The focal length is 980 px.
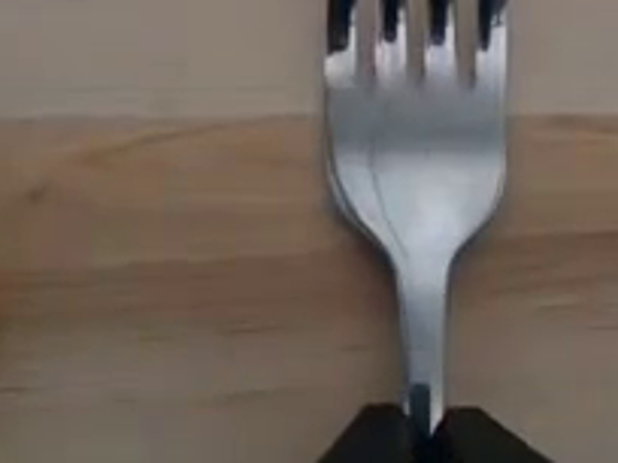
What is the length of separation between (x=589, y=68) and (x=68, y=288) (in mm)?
63

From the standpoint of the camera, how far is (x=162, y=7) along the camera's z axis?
0.374ft

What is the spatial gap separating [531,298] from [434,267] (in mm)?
11

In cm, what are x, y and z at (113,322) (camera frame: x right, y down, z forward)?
(-2.1, 1.0, 10.8)

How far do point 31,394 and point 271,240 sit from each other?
3.1cm

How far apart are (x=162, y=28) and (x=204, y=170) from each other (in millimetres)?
17

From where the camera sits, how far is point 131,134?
0.111 m

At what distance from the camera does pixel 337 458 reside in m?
0.088

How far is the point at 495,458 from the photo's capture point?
0.288ft

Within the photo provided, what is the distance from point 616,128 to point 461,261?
2.3 centimetres

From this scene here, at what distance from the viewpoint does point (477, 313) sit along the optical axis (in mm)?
106

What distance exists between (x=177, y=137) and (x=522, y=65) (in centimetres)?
4.0

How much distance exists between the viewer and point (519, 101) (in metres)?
0.110

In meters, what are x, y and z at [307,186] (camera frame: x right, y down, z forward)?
(0.000, -0.005, 0.110)

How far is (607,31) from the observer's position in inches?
4.38

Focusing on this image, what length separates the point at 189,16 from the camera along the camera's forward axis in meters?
0.114

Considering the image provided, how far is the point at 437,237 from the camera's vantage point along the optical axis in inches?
4.18

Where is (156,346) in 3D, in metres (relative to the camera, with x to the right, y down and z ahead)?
(-0.017, 0.013, 0.107)
